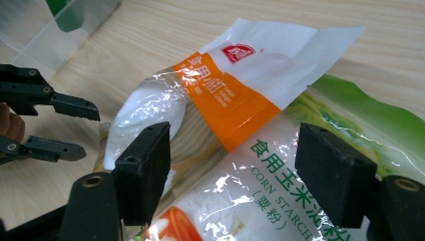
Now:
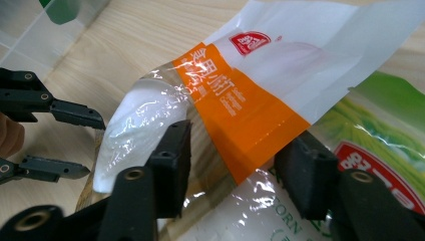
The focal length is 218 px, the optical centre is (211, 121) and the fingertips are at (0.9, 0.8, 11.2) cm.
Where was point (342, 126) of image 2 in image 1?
[306, 114]
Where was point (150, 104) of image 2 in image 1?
[154, 101]
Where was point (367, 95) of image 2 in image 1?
[323, 92]
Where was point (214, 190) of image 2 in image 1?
[209, 159]
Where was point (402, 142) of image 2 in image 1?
[347, 125]
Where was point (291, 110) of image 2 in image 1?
[268, 101]
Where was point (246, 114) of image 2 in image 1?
[234, 105]
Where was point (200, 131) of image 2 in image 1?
[198, 119]
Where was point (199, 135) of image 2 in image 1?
[197, 122]
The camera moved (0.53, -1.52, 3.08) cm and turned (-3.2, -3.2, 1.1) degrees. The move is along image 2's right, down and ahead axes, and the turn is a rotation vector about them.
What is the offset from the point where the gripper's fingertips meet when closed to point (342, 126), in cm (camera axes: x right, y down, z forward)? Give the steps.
Match in image 1: (306, 114)
Lens distortion: small
With the camera's turn undone = (306, 114) rotated by (3.2, 3.2, -1.1) degrees = (321, 99)
Shift in y = 99 − 126 = -27 px
Pixels from centre = 99 − 121 = -22 px
Depth = (focal length × move down − pixels from centre × move ahead) ÷ shift = (218 × (-1.52) − (-22) × 3.08) ÷ (-27) = (-331.36 − (-67.76)) ÷ (-27) = -263.6 ÷ (-27) = 9.8 cm
Right of the camera = (x − centre x) × depth ÷ focal length = (342 − 211) × 9.8 ÷ 218 = 5.9 cm
Down from the camera = (y − centre y) × depth ÷ focal length = (126 − 121) × 9.8 ÷ 218 = 0.2 cm
Offset = (right, down, depth) − fingertips = (5.9, 0.2, 9.8) − (0.9, 0.8, 11.2) = (5.0, -0.6, -1.4) cm
Between the fingers? maybe
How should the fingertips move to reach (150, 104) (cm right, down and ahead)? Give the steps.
Match in image 1: (154, 101)
Lens distortion: small
With the camera's turn undone = (154, 101) rotated by (3.2, 3.2, -1.1) degrees = (166, 90)
Shift in x = 166 − 150 = 16 px
Pixels from centre = 166 − 211 = -45 px
Depth = (focal length × move right − pixels from centre × move ahead) ÷ shift = (218 × 0.53 − (-45) × 3.08) ÷ 16 = (115.54 − (-138.6)) ÷ 16 = 254.14 ÷ 16 = 15.9 cm
Right of the camera = (x − centre x) × depth ÷ focal length = (150 − 211) × 15.9 ÷ 218 = -4.4 cm
Down from the camera = (y − centre y) × depth ÷ focal length = (104 − 121) × 15.9 ÷ 218 = -1.2 cm
Offset = (right, down, depth) − fingertips = (-4.4, -1.2, 15.9) − (0.9, 0.8, 11.2) = (-5.3, -2.0, 4.7) cm
Between the fingers? no
